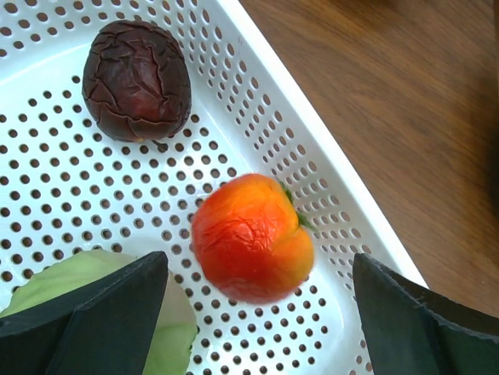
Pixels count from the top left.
In top-left-origin pixel coordinates, is the y of the pale green cabbage minus the y of the wrinkled red-orange fruit at pixel 137,85 negative or positive?
A. positive
B. negative
A.
Which direction of camera yaw, right or left, would take the wrinkled red-orange fruit at pixel 137,85 farther from the middle of the image?
A. left
B. right
B.
Gripper yanks the wrinkled red-orange fruit at pixel 137,85 sideways, camera view: which way does it go, right or left?
A. right
B. left
A.
